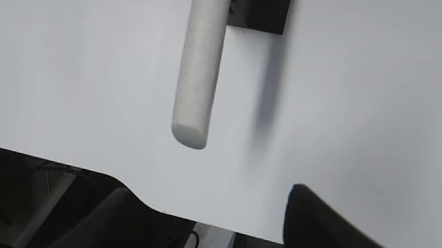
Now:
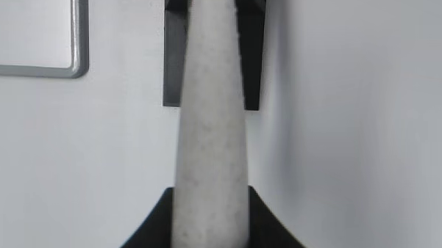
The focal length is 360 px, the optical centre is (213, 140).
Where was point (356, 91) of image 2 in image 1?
[385, 26]
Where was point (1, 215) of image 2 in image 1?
[35, 100]
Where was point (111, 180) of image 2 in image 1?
[135, 82]
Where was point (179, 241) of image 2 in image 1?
moved
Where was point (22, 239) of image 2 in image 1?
[50, 125]
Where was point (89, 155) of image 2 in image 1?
[119, 55]
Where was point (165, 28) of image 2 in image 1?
out of view
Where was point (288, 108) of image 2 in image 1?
[314, 35]
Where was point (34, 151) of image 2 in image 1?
[72, 44]
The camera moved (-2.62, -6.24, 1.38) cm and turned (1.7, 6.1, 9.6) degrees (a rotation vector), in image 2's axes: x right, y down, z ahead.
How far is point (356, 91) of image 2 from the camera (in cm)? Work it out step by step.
In image 1: (385, 26)
Lens distortion: small
With the camera's turn undone = (385, 26) rotated by (-1.7, -6.1, -9.6) degrees = (320, 19)
Disparity in y = 19 - 91 = -72 px
Pixels from centre = 19 - 140 = -121 px
Depth = (focal length * move down - pixels from centre * move ahead) / disparity = (360 * (-6.24) - (-121) * 1.38) / (-72) = (-2246.4 - (-166.98)) / (-72) = -2079.42 / (-72) = 28.9 cm
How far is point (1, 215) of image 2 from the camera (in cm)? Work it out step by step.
In image 1: (35, 100)
Lens distortion: small
With the camera's turn undone = (35, 100) rotated by (-1.7, -6.1, -9.6) degrees = (-19, 144)
Disparity in y = 144 - 215 = -71 px
Pixels from centre = 144 - 140 = 4 px
Depth = (focal length * move down - pixels from centre * move ahead) / disparity = (360 * (-6.24) - 4 * 1.38) / (-71) = (-2246.4 - 5.52) / (-71) = -2251.92 / (-71) = 31.7 cm
